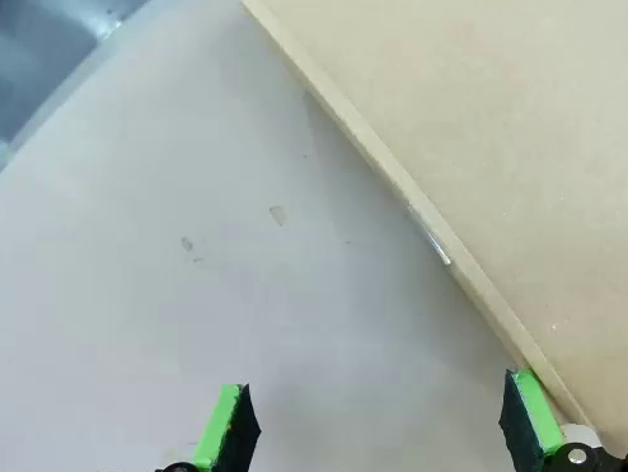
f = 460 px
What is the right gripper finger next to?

The edge of the tan board

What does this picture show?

A robot gripper's two black and green fingers are seen over a pale grey surface, with a flat tan wood-like panel on the right.

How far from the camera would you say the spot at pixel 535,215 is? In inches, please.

Approximately 4.6 in.

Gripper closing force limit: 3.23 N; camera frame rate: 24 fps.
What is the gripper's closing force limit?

The closing force limit is 3.23 N.

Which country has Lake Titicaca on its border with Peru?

Bolivia

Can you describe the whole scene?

The view looks down on a smooth, light grey surface with a few small marks on it. A tan, wood-like panel with a straight edge fills the upper right, and a darker bluish-grey area shows in the top left corner. Two gripper fingers with bright green parts reach in from the bottom.

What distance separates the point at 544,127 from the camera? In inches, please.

Approximately 4.4 in.

